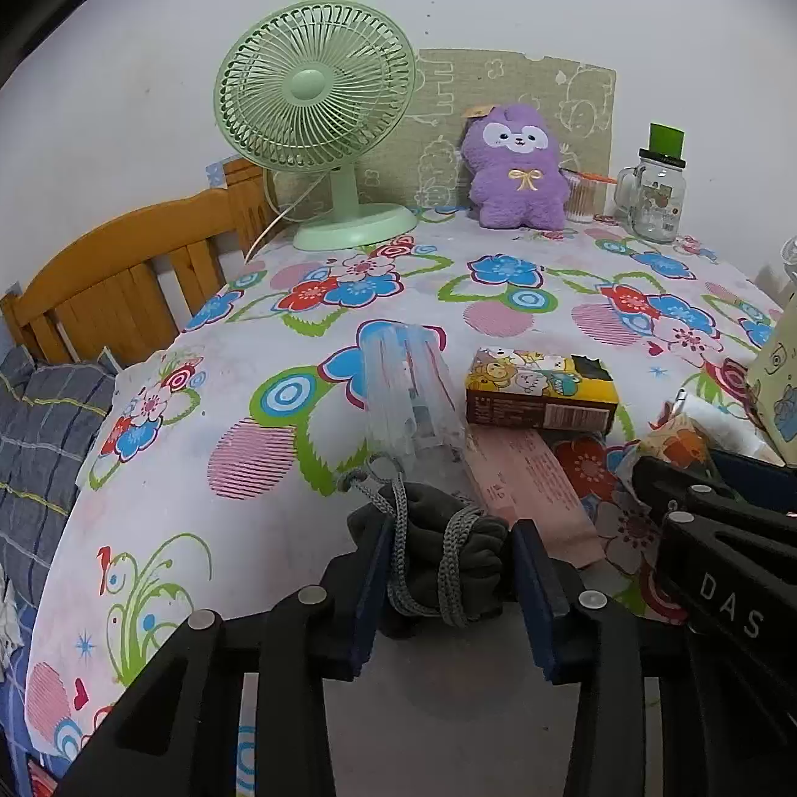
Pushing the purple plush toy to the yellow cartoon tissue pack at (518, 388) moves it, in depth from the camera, closer
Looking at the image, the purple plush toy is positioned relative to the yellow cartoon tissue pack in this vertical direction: up.
